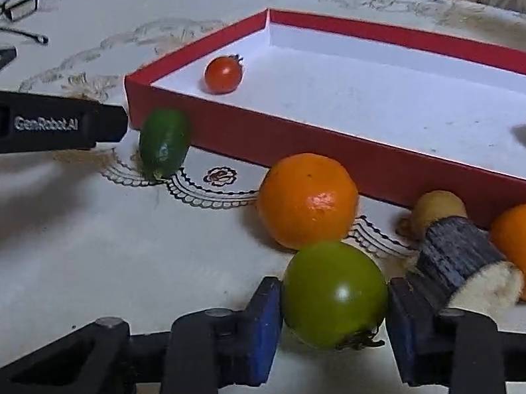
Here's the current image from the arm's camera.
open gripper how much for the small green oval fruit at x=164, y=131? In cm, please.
Around 2.8 cm.
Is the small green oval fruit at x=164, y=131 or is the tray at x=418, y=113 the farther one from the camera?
The tray.
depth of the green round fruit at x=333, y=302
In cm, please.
Around 12.5 cm.
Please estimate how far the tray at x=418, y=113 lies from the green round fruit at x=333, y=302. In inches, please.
Around 9.0 in.
